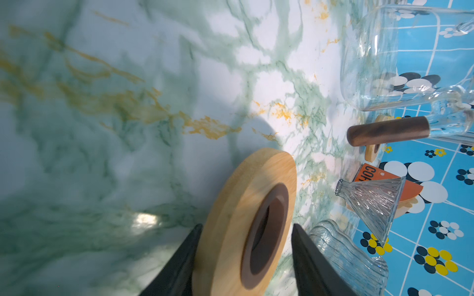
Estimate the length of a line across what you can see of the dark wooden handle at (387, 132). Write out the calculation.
Real span ≈ 2.1 cm
Opposite edges: (386, 121), (389, 142)
Apparent span = √((389 − 386)² + (142 − 121)²) = 21 px
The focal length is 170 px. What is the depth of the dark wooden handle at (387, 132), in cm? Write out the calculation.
Distance from the camera = focal length × real span / apparent span = 170 × 2.1 / 21 = 17.0 cm
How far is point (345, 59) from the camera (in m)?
0.202
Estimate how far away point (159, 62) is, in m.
0.070
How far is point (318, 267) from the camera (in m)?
0.065
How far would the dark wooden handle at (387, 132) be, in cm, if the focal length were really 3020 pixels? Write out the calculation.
Distance from the camera = focal length × real span / apparent span = 3020 × 2.1 / 21 = 302.0 cm
